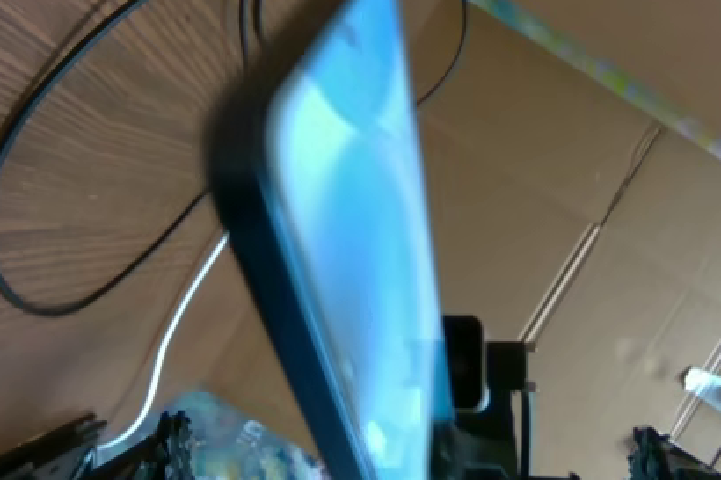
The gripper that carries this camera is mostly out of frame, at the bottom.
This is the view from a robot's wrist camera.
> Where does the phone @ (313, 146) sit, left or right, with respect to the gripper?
left
